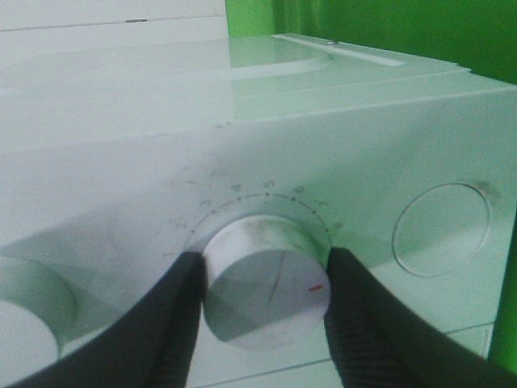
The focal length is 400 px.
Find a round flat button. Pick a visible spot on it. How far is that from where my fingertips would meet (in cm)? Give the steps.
Where the fingertips would meet: pixel (259, 283), depth ≈ 12.0 cm
Round flat button: pixel (440, 229), depth ≈ 13.5 cm
Ahead = object depth - fingertip depth = 13.5 - 12.0 = 1.5 cm
Right of the fingertips ≈ 6.0 cm
Down from the fingertips ≈ -1.5 cm
Distance = √(ahead² + right² + down²) = √(1.5² + 6.0² + (-1.5)²) = 6.4 cm
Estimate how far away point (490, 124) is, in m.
0.125
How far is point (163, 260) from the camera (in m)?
0.120
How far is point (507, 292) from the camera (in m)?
0.170
